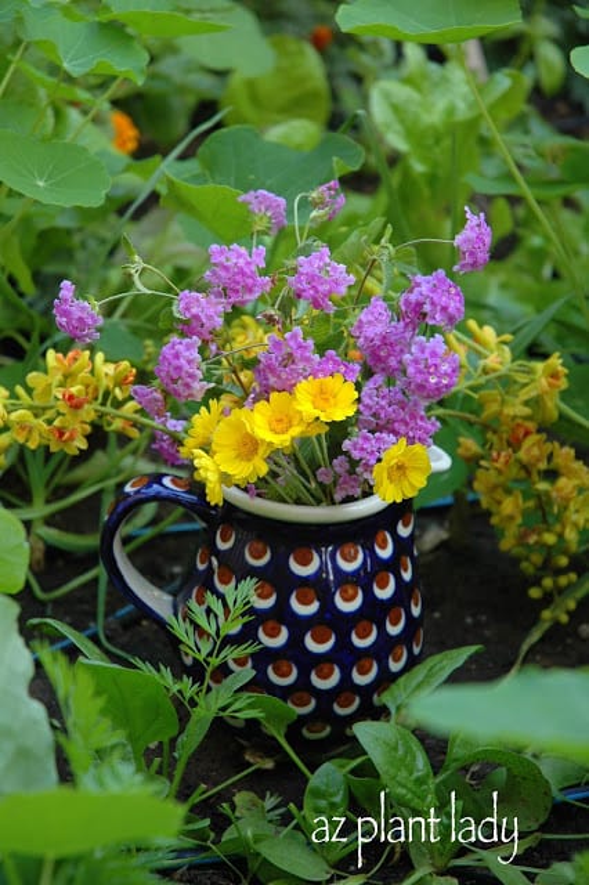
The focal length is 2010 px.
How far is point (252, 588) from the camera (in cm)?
87.1
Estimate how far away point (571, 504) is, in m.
1.006
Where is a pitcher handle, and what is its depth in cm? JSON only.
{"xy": [115, 538], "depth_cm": 93.5}
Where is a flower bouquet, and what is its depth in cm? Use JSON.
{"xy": [299, 364], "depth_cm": 85.6}
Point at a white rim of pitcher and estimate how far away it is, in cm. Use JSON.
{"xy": [320, 509], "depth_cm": 88.4}
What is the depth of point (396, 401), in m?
0.872
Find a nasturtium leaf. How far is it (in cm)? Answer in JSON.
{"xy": [274, 162], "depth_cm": 107.3}
